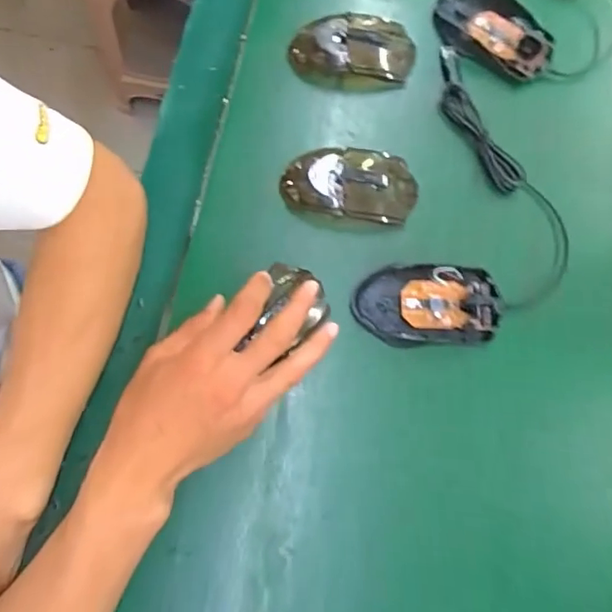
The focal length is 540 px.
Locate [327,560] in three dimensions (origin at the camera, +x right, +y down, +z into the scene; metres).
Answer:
(0.019, 0.267, 0.612)

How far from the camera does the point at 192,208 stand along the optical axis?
1.412 feet

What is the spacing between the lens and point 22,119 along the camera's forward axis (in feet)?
0.931

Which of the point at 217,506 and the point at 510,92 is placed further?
the point at 510,92

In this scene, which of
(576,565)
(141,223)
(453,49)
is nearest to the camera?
(141,223)

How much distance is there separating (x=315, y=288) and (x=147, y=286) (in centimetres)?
13.3

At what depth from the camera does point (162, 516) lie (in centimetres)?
35.8

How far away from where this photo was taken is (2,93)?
0.278 metres

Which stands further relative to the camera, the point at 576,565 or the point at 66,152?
the point at 576,565

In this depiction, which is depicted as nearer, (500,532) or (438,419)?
(500,532)

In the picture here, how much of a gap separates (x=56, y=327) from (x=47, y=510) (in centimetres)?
13.2

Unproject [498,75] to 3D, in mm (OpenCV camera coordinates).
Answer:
(175, -215, 484)

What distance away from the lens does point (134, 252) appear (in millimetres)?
377

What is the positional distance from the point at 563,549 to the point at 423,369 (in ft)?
0.693

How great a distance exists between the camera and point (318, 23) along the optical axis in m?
0.447

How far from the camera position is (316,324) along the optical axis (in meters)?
0.408

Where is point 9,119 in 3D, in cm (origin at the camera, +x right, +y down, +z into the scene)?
(-16.4, -10.3, 27.5)

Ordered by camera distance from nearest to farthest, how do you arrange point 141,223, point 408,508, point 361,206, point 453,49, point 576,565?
point 141,223, point 361,206, point 453,49, point 576,565, point 408,508

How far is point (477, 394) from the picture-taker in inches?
24.61

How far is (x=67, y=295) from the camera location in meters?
0.351

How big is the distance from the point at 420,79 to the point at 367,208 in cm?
14.3

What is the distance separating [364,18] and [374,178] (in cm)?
15.2
